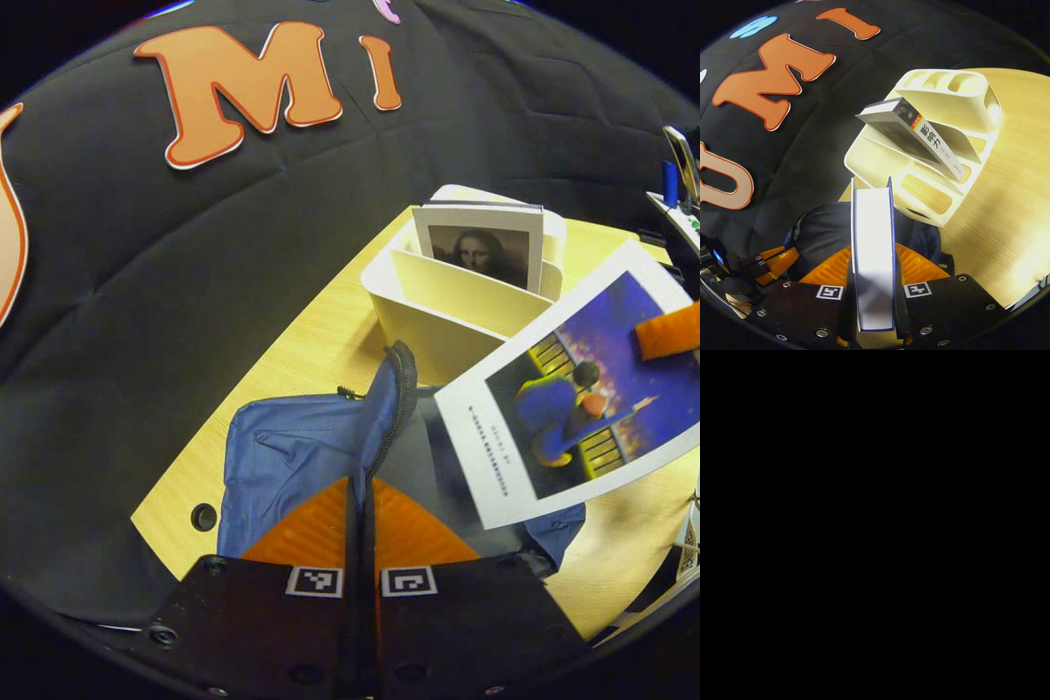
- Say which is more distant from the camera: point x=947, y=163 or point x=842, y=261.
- Point x=947, y=163 is further.
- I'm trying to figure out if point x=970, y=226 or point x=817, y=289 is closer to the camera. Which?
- Point x=817, y=289 is the nearer one.
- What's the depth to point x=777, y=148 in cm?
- Close to 40.9 cm.
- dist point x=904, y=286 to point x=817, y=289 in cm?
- About 4.8 cm.
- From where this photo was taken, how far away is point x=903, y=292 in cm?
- Approximately 6.1 cm.
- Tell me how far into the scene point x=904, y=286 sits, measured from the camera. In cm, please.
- 6.3 cm, roughly.
